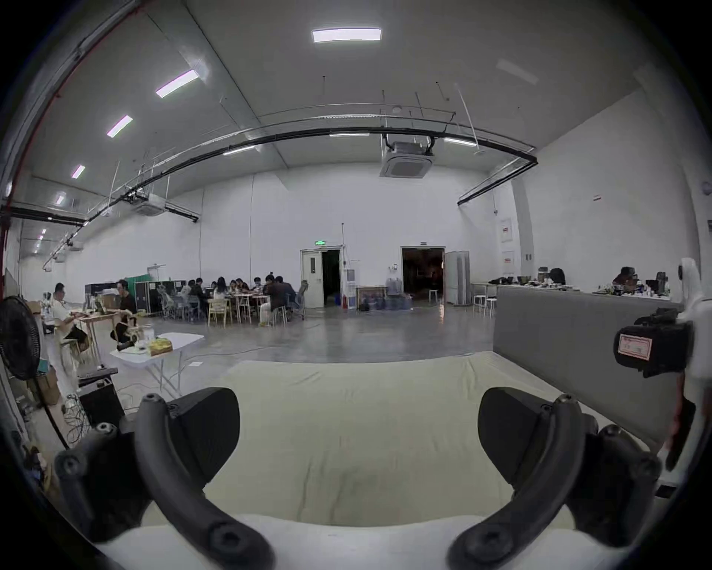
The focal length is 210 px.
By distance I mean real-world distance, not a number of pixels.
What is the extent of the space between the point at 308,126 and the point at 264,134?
47.99 inches

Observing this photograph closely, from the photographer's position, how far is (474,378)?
1.047 meters

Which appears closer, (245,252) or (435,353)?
(435,353)

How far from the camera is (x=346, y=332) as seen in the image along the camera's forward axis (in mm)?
4225

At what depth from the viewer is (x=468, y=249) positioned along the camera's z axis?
7131 millimetres

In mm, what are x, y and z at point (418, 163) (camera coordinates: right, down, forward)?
(1230, -2431, 3626)

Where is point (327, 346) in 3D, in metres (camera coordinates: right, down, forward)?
(-0.479, 1.017, 3.403)

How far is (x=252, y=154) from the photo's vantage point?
18.006 feet

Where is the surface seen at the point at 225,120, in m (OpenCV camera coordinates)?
(-3.208, -4.046, 3.445)

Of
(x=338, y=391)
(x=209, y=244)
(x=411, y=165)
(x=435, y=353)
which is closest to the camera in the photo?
(x=338, y=391)

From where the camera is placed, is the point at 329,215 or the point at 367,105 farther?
the point at 329,215

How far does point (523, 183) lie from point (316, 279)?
864.4 cm

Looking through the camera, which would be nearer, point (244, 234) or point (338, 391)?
point (338, 391)

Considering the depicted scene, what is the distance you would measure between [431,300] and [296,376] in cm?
723.1

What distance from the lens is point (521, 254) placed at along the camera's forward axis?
5.891m

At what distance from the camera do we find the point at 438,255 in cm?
741.1

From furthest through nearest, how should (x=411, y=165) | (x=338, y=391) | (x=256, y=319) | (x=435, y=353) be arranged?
1. (x=256, y=319)
2. (x=411, y=165)
3. (x=435, y=353)
4. (x=338, y=391)

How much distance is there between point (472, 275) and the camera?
7.152m

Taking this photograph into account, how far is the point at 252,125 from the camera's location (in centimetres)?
388.4

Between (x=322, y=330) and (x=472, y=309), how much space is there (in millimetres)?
4424

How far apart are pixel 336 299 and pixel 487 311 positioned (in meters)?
5.019

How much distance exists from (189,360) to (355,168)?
7390 millimetres

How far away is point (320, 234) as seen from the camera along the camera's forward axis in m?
7.071
